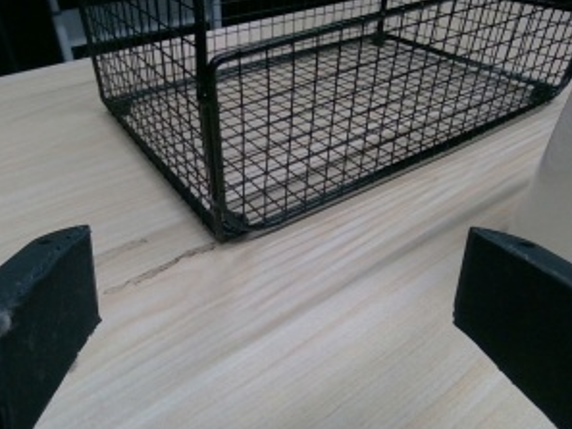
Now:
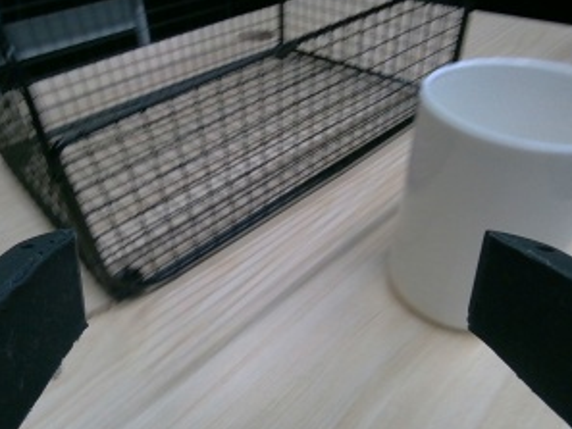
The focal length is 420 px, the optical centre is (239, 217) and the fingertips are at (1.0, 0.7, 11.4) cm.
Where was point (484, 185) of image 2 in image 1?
out of view
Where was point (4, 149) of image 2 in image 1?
[110, 98]
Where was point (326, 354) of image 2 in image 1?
[439, 318]
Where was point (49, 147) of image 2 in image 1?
[207, 61]
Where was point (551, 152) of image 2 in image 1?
out of view
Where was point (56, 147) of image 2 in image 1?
[214, 62]
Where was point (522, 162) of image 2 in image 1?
out of view
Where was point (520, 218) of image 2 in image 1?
out of view
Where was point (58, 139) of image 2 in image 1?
[217, 55]
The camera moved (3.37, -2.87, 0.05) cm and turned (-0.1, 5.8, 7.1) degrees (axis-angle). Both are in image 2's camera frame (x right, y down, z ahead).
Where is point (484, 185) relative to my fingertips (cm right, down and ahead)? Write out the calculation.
Match in image 1: out of view, so can't triangulate
Estimated depth ≈ 14.0 cm
Right of the camera = (x - centre x) * depth / focal length = (484 - 239) * 14.0 / 420 = 8.2 cm
Down from the camera = (y - centre y) * depth / focal length = (185 - 217) * 14.0 / 420 = -1.1 cm
Offset = (right, down, depth) - fingertips = (8.2, -1.1, 14.0) - (1.0, 0.7, 11.4) = (7.2, -1.8, 2.6) cm
If I closed now, would that point be between the fingertips? no
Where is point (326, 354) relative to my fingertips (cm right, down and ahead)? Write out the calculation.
Match in image 1: (439, 318)
Lens distortion: small
With the camera's turn undone = (439, 318) rotated by (0.1, -5.8, -7.1) degrees = (399, 291)
Disparity in x = 399 - 326 = 73 px
Pixels from centre = 399 - 239 = 160 px
Depth = (focal length * move right - pixels from centre * move ahead) / disparity = (420 * 3.37 - 160 * 0.05) / 73 = (1415.4 - 8) / 73 = 1407.4 / 73 = 19.3 cm
Right of the camera = (x - centre x) * depth / focal length = (326 - 239) * 19.3 / 420 = 4.0 cm
Down from the camera = (y - centre y) * depth / focal length = (354 - 217) * 19.3 / 420 = 6.3 cm
Offset = (right, down, depth) - fingertips = (4.0, 6.3, 19.3) - (1.0, 0.7, 11.4) = (3.0, 5.6, 7.9) cm
If I closed now, would that point be between the fingertips? no
